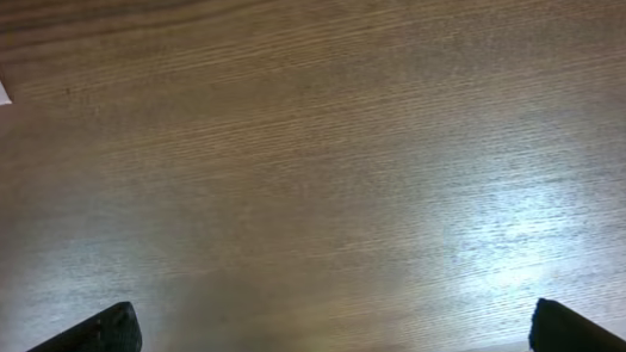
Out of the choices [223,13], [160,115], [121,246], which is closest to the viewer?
[223,13]

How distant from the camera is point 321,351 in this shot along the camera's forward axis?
12.90 inches

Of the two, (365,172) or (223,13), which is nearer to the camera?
(223,13)

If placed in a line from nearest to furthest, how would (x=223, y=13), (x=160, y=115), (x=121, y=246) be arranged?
(x=223, y=13) < (x=160, y=115) < (x=121, y=246)

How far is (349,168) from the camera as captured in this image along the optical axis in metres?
0.275

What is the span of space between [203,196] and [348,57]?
0.468ft

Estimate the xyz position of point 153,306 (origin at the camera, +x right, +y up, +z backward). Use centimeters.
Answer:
(-13.1, -10.7, -32.0)

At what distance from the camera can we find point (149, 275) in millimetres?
311

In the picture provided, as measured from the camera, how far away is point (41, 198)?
29.3 centimetres

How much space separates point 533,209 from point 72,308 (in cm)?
37.6

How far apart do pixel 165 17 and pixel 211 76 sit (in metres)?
0.045

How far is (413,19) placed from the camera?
0.794ft

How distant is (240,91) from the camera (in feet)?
0.857

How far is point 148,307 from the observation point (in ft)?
1.052

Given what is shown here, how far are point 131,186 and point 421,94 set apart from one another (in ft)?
0.710

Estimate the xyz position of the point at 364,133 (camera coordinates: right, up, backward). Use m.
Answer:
(0.036, 0.029, -0.266)

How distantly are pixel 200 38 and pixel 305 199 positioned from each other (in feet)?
0.423

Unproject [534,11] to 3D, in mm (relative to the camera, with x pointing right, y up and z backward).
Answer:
(139, 103, -237)

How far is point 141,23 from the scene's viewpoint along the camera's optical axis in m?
0.251

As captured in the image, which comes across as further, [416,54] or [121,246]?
[121,246]

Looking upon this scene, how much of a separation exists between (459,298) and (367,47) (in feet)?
0.680

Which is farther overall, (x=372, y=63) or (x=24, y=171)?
(x=24, y=171)

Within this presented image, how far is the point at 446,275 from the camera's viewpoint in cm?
29.9
